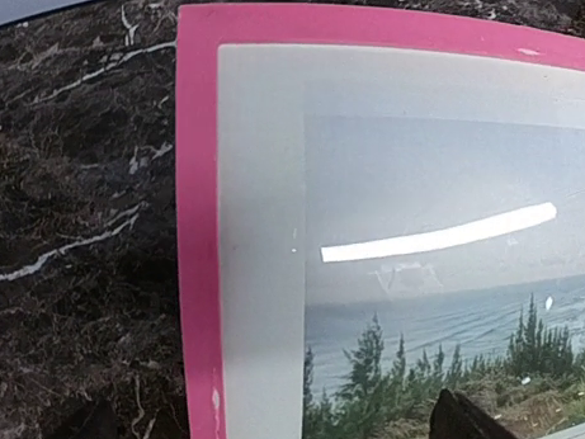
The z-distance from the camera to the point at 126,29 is 16 inches.
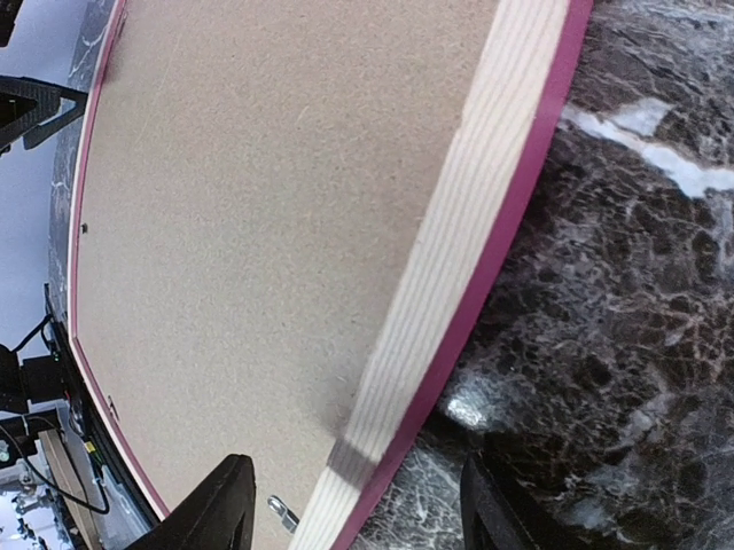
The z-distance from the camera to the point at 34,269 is 20 inches.
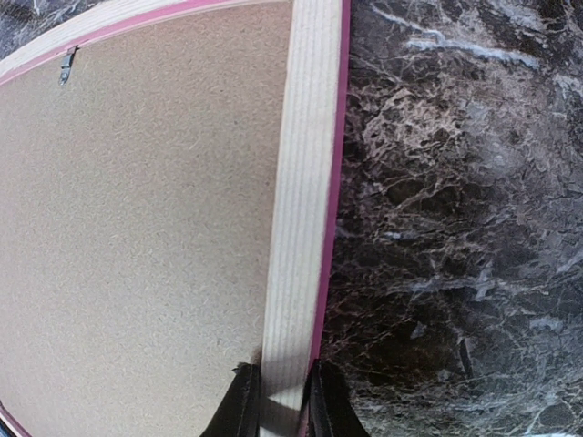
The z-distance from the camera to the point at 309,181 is 3 inches.
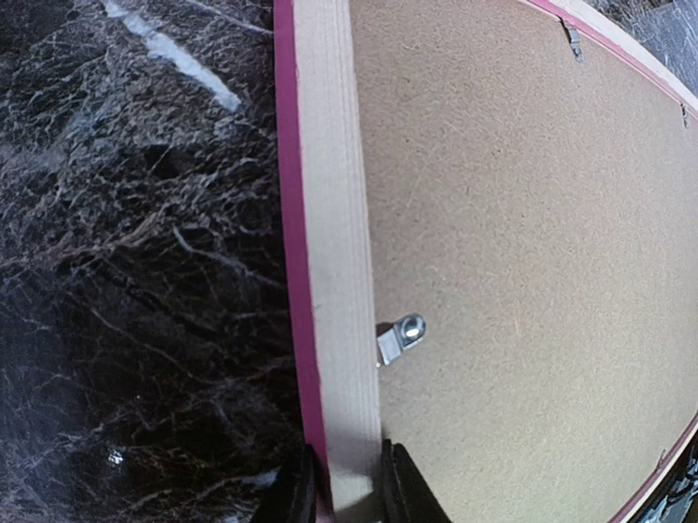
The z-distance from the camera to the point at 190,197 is 3 inches.
